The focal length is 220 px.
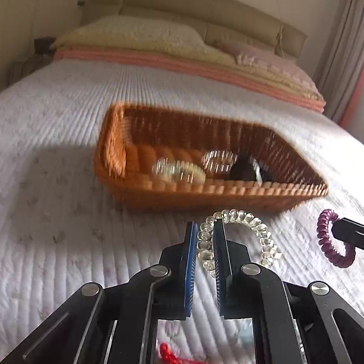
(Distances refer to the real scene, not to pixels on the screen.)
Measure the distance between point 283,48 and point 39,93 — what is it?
1921 mm

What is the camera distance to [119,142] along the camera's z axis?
276 millimetres

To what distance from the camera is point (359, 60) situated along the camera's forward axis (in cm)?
130.7

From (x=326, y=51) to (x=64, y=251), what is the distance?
103.80 inches

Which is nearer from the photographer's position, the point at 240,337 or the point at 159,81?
the point at 240,337

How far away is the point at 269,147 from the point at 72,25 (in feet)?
6.126

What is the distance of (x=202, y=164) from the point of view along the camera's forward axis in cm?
30.8

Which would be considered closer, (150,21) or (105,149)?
(105,149)

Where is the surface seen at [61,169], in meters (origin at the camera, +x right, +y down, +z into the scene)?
(-0.158, -0.015, 0.258)

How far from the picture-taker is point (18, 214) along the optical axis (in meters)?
0.185

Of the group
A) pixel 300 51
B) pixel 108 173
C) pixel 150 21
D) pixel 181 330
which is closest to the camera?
pixel 181 330

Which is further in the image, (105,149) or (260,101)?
(260,101)

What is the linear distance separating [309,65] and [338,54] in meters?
0.369

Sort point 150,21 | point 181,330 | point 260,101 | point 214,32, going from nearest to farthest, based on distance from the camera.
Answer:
point 181,330
point 260,101
point 150,21
point 214,32

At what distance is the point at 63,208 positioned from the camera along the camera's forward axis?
21.3 cm

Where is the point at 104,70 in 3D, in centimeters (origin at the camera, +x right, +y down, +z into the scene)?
(-31.1, -42.3, 74.3)

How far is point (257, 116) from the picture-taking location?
684mm

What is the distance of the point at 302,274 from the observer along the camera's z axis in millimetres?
208

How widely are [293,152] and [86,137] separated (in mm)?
337

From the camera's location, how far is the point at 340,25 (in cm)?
140.9

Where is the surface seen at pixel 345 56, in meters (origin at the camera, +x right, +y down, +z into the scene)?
(1.550, -1.219, 1.443)

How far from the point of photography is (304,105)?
128.1cm
